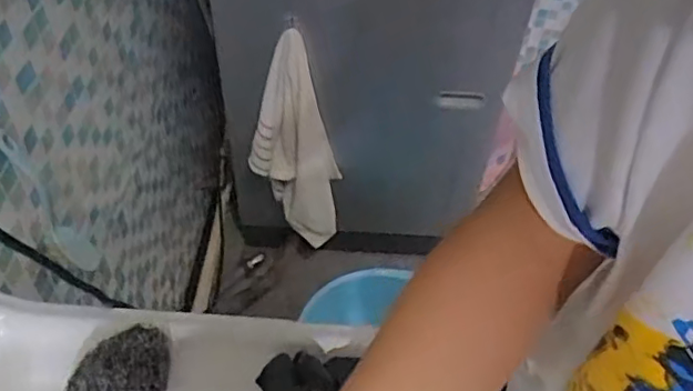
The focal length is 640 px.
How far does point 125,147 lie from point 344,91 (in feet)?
1.320

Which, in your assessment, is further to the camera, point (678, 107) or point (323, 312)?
point (323, 312)

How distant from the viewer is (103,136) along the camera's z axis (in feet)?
3.223

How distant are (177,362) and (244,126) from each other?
1.082m

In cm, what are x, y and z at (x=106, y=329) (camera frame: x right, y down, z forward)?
(-21.5, 12.0, 59.6)

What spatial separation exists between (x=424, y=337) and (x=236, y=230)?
128.5cm

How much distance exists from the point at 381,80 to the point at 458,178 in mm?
374

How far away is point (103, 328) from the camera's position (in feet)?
1.958

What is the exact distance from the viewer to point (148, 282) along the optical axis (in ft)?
4.002

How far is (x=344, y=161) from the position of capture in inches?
53.51

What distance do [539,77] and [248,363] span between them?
0.384m

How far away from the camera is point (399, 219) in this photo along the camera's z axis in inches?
59.37

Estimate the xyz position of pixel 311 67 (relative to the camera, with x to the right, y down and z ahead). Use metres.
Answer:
(-0.063, -0.231, 1.153)

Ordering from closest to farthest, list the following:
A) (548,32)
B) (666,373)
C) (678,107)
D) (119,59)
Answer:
(678,107), (666,373), (119,59), (548,32)

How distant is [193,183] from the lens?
1.481 m

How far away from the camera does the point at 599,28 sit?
0.284 metres

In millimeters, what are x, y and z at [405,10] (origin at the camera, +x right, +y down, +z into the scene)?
(96, -301, 1036)

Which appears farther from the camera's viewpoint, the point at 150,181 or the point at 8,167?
the point at 150,181

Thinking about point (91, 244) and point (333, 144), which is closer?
point (91, 244)

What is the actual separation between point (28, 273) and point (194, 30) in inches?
28.37

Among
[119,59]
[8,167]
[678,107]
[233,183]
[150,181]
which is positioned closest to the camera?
[678,107]

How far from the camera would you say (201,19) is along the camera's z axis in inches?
53.93

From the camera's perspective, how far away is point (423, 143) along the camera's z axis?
1.375 m
